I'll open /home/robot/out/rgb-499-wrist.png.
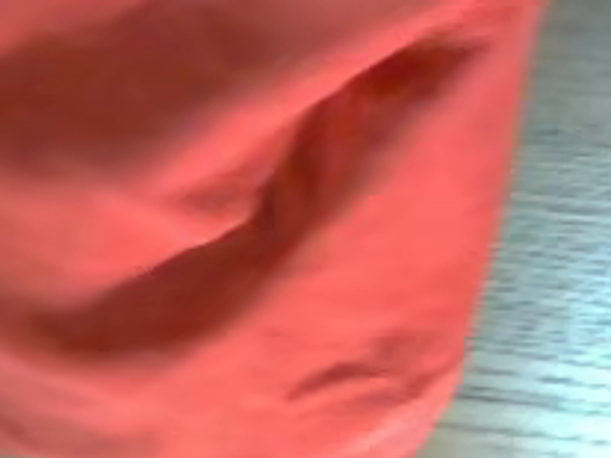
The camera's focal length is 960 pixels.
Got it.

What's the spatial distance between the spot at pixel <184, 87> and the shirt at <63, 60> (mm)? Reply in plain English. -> In the real scene, the spot at pixel <184, 87> and the shirt at <63, 60> are separated by 24 mm, point to point.
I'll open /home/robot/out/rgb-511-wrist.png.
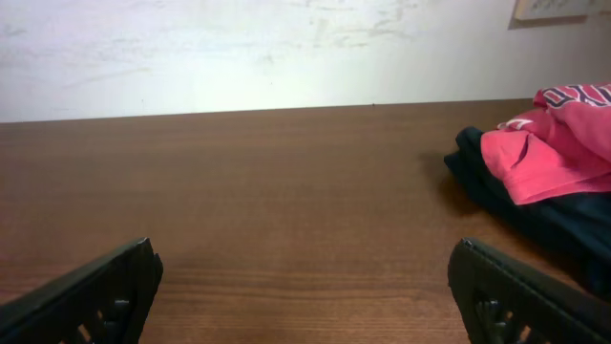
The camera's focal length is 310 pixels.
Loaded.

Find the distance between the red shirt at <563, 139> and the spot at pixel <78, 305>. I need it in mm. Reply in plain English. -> The vector from the red shirt at <563, 139> to the spot at pixel <78, 305> has a length of 376 mm.
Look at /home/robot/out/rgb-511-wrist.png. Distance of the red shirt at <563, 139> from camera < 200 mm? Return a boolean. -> False
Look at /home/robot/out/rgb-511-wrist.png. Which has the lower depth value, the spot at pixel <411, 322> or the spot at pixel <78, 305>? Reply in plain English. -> Comparing the spot at pixel <411, 322> with the spot at pixel <78, 305>, the nearer to the camera is the spot at pixel <78, 305>.
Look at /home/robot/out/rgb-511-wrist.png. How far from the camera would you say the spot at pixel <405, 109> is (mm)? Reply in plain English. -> From the look of it, the spot at pixel <405, 109> is 581 mm from the camera.
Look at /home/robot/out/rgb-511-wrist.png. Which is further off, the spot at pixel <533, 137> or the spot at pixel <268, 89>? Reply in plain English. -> Comparing how far the spot at pixel <533, 137> and the spot at pixel <268, 89> are from the camera, the farther is the spot at pixel <268, 89>.
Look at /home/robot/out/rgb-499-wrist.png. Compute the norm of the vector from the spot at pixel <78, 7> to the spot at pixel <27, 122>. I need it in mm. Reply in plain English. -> From the spot at pixel <78, 7> to the spot at pixel <27, 122> it is 23 mm.
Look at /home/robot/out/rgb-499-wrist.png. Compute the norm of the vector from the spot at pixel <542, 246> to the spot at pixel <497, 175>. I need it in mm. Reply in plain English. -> In the real scene, the spot at pixel <542, 246> and the spot at pixel <497, 175> are separated by 51 mm, point to point.
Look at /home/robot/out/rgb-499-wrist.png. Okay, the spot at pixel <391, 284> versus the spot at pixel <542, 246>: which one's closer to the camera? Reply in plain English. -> Looking at the spot at pixel <391, 284> and the spot at pixel <542, 246>, what sits nearer the lens is the spot at pixel <391, 284>.
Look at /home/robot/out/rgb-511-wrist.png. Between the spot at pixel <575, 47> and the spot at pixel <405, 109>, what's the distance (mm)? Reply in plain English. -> Going straight from the spot at pixel <575, 47> to the spot at pixel <405, 109> covers 304 mm.
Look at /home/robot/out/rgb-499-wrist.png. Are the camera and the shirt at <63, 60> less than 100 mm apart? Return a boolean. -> False
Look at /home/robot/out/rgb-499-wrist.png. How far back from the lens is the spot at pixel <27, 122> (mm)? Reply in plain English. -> The picture puts the spot at pixel <27, 122> at a depth of 174 mm.
